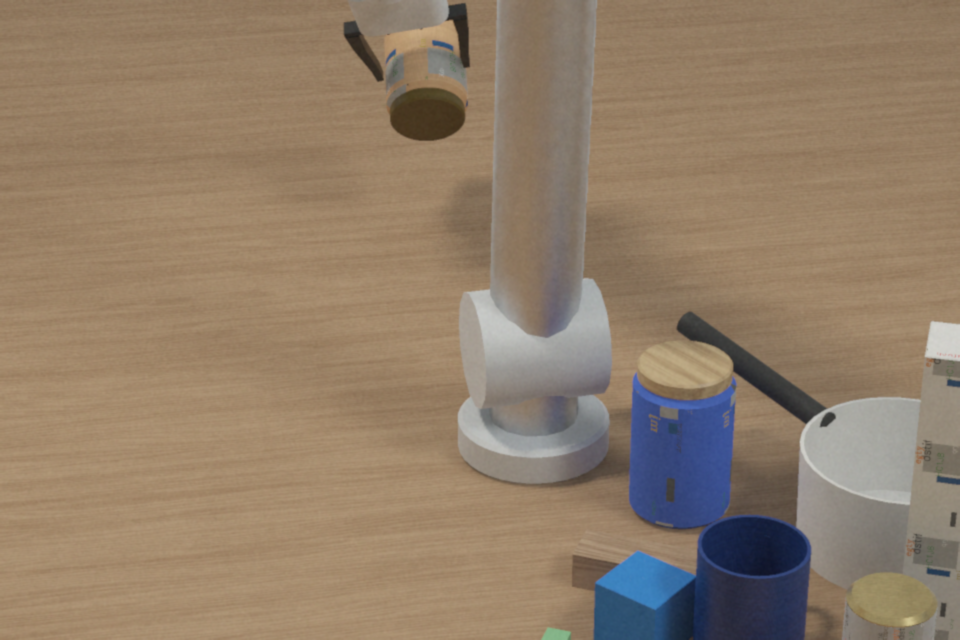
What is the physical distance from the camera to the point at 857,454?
197.6cm

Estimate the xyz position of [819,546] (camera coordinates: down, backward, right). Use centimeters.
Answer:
(18.7, -187.7, 28.1)

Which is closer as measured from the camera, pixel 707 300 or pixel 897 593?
pixel 897 593

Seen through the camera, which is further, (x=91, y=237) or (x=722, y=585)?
(x=91, y=237)

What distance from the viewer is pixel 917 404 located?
76.90 inches

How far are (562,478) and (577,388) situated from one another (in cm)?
8.2

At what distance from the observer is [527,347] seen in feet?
6.444

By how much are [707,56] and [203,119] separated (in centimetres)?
65.6

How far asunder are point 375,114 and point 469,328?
2.597 feet

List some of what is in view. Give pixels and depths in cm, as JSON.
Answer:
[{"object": "cube", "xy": [644, 601], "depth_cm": 175.7}]

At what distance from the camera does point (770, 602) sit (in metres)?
1.717

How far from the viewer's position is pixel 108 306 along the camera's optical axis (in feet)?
7.591

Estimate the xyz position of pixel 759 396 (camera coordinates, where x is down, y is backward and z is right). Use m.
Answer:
(0.072, -2.149, 0.265)

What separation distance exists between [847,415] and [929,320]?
1.193 feet

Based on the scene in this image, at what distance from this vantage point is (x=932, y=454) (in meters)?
1.677

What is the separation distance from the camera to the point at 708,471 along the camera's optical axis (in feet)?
6.301

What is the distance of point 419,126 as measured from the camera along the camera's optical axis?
236.1 cm
